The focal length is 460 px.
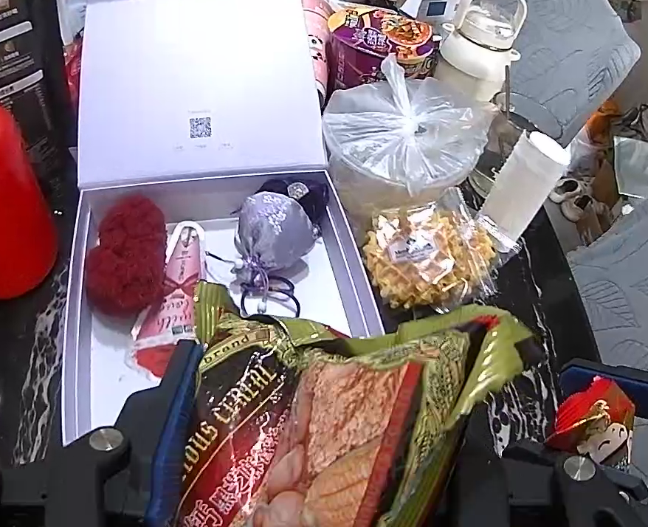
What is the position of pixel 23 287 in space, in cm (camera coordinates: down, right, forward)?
(2.4, -25.5, 32.6)

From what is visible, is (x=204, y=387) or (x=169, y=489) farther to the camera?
(x=204, y=387)

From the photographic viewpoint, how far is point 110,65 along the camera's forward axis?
1.158 ft

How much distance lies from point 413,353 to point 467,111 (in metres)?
0.365

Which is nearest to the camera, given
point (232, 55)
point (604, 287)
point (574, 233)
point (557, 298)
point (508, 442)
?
point (508, 442)

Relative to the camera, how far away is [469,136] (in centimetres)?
39.0

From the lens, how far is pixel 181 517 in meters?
0.083

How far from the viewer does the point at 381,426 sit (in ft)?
0.224

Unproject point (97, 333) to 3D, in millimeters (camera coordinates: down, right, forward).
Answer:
(59, -179, 327)

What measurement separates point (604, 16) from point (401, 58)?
42.7cm

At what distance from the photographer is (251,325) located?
11.2cm

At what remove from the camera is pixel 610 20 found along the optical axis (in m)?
0.545

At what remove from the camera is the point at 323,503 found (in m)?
0.067

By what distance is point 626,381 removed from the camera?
147 millimetres

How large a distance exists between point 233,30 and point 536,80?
1.700 feet

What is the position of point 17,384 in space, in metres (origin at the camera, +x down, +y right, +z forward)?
(0.101, -0.239, 0.291)

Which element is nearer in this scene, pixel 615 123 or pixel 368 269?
pixel 368 269

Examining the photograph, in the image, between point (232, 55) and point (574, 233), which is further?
point (574, 233)

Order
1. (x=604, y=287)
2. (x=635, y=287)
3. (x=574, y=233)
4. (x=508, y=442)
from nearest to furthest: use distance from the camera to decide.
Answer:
(x=508, y=442)
(x=635, y=287)
(x=604, y=287)
(x=574, y=233)

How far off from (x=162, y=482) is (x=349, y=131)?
0.354 metres

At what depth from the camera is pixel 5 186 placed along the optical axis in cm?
26.3

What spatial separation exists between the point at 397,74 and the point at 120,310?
0.332 metres

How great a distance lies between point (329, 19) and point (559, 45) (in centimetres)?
40.7
